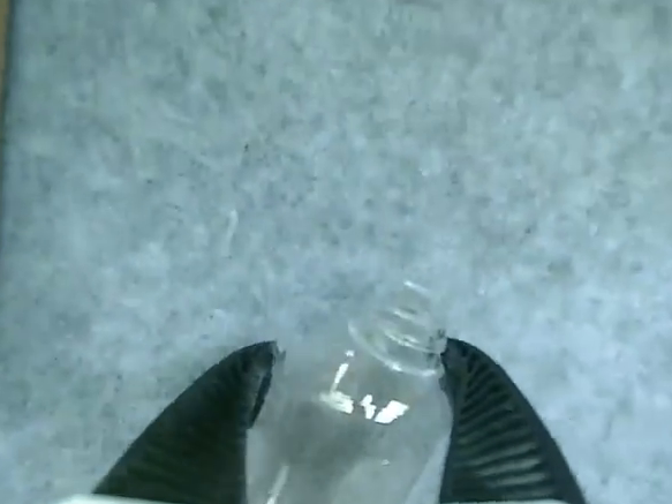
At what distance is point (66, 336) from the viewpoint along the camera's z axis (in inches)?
5.30

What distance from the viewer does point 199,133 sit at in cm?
12.1

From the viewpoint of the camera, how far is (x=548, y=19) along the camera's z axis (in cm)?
11.2

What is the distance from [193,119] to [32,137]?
37 millimetres

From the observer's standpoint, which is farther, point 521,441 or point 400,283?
point 400,283

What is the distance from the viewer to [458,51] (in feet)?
0.374

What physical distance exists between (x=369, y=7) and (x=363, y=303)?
0.068m

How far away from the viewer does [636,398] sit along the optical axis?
5.29 inches

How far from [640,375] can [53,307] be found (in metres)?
0.150

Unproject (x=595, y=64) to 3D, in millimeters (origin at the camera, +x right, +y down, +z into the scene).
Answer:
(58, -42, 114)

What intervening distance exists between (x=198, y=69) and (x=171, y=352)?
69 millimetres

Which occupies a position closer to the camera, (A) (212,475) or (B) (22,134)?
(A) (212,475)

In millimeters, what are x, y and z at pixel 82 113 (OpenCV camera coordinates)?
(-57, -31, 120)

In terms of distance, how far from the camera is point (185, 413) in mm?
93

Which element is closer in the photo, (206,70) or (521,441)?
(521,441)

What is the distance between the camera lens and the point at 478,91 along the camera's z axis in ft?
0.380

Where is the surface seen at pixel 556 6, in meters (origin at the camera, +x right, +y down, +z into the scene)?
(0.048, -0.053, 0.111)

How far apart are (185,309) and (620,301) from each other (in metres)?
0.109

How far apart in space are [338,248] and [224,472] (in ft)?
0.190

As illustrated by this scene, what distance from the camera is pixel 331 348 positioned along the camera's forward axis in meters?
0.130

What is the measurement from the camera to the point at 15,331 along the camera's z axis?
135 mm
